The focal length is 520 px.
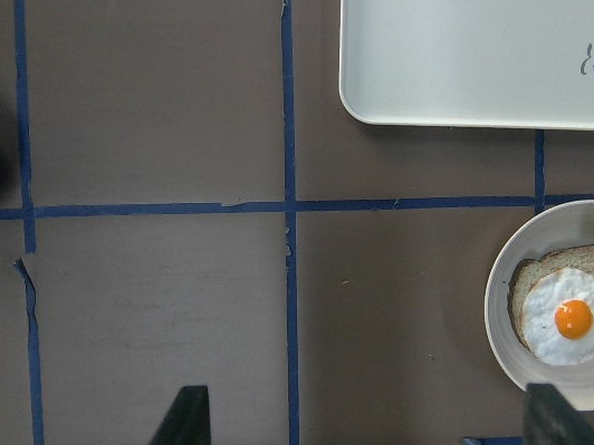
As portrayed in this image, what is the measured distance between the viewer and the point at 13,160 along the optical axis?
48.3 cm

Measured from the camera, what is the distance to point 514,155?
484 millimetres

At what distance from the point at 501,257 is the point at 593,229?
99 mm

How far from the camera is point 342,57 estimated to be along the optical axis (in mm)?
471

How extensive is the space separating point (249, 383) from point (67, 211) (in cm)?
23.3

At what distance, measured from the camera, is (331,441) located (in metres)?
0.502

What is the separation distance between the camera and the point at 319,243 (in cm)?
48.9

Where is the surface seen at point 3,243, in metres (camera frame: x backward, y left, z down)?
(-0.487, 0.268, 0.019)

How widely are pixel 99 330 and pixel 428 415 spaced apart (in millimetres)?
322

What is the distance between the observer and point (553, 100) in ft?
1.572

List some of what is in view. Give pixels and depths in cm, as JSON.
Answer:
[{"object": "fried egg", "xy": [569, 318], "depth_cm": 46.1}]

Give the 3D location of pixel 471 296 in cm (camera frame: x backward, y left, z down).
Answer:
(-49.3, -16.8, 7.1)

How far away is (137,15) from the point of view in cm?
47.4

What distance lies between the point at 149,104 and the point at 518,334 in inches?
15.87

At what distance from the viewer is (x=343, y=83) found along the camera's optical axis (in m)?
0.474
